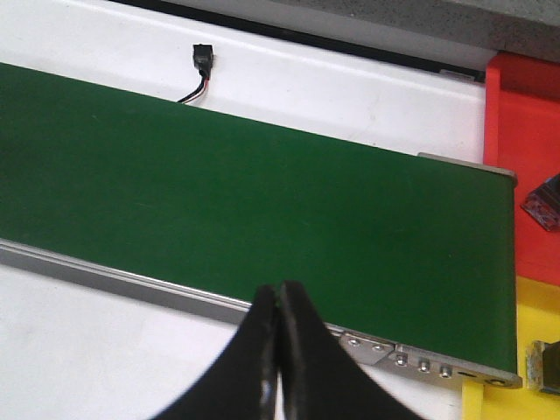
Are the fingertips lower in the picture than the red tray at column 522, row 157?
yes
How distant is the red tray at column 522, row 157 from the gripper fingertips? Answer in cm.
approx. 40 cm
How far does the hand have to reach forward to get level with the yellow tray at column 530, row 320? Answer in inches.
approx. 8 in
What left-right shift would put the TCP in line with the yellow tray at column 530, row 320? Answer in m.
right: 0.20 m
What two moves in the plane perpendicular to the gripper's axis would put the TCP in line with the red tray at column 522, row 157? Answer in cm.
right: 24 cm and down: 4 cm
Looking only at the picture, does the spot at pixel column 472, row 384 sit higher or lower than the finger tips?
lower
